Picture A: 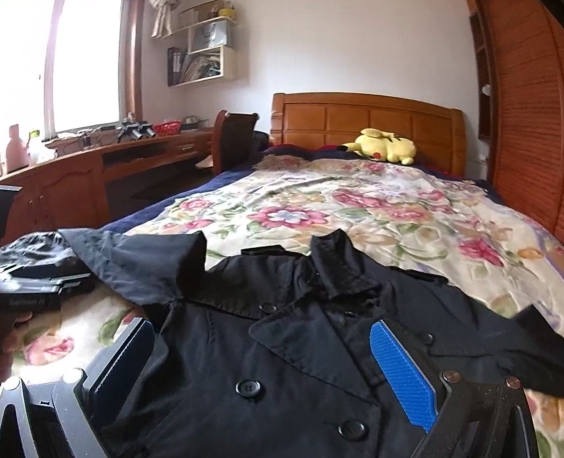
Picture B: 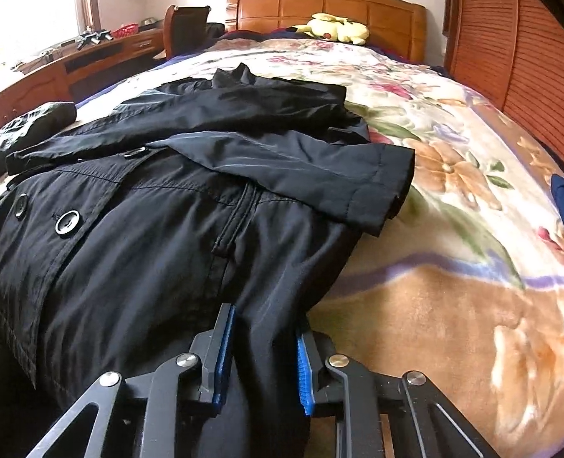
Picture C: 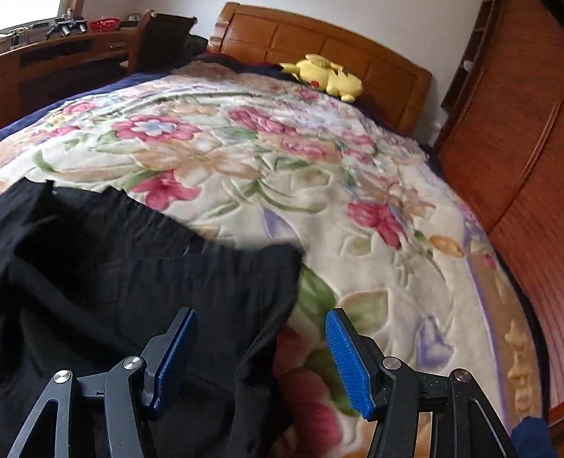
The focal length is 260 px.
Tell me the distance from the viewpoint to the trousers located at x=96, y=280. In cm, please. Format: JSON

{"estimate_cm": 19.8}

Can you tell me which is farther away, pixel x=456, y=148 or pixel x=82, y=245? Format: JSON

{"estimate": "pixel x=456, y=148"}

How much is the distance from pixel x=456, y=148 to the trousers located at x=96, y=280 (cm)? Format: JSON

{"estimate_cm": 145.8}

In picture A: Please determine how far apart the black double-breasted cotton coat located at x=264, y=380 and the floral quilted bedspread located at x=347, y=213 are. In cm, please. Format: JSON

{"estimate_cm": 56.2}

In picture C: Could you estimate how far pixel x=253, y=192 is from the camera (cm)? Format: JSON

{"estimate_cm": 43.1}

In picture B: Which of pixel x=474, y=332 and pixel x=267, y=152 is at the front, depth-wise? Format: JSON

{"estimate": "pixel x=474, y=332"}

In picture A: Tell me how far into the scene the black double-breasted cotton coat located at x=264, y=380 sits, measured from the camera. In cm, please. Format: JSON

{"estimate_cm": 20.0}

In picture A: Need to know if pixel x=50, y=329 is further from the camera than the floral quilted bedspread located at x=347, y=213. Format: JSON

{"estimate": false}

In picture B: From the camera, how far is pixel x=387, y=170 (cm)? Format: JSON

{"estimate_cm": 17.0}

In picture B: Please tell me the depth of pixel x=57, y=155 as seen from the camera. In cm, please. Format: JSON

{"estimate_cm": 21.6}

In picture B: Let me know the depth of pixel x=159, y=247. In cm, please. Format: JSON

{"estimate_cm": 13.0}

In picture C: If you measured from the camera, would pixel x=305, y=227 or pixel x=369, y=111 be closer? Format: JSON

{"estimate": "pixel x=305, y=227"}

